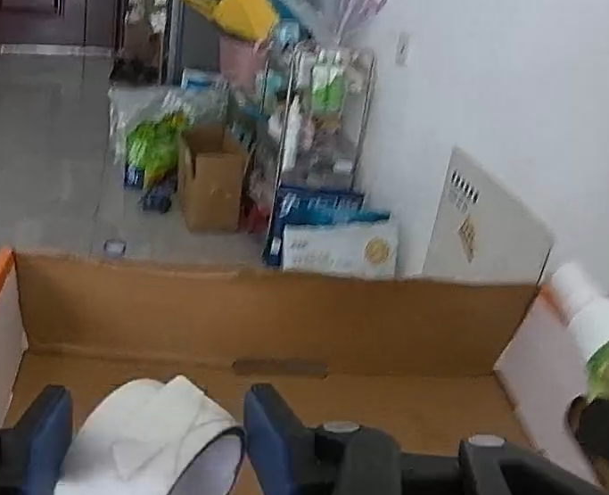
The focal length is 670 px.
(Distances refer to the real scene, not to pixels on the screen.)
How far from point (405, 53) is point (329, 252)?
0.570 m

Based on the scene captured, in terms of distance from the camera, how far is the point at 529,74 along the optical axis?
3.872ft

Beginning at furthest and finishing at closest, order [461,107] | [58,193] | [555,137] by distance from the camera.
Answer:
[58,193] → [461,107] → [555,137]

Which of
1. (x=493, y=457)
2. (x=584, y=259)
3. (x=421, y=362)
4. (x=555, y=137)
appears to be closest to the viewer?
(x=493, y=457)

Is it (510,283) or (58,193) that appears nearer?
(510,283)

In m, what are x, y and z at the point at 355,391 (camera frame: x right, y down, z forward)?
(0.032, 0.085, 0.394)

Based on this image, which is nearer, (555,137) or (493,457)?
(493,457)

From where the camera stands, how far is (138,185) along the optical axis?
7.938 ft

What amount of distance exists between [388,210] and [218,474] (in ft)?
5.525

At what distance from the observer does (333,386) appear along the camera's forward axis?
396mm

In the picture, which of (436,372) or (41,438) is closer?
(41,438)

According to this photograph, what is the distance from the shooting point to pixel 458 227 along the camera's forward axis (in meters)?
1.399

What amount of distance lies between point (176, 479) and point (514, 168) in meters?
1.203

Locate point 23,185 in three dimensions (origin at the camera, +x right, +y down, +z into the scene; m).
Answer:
(-1.058, -0.236, 2.364)

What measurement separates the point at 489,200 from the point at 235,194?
3.382ft

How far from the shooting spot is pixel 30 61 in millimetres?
3892

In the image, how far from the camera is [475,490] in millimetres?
88

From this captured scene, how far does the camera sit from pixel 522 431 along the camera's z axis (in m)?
0.383

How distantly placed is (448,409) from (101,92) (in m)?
3.458

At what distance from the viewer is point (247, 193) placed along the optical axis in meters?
2.214

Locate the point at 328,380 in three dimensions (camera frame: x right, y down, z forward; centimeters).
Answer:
(1.6, 8.0, 39.9)

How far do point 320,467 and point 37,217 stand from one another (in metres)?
2.246

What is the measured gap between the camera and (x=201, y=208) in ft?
7.033
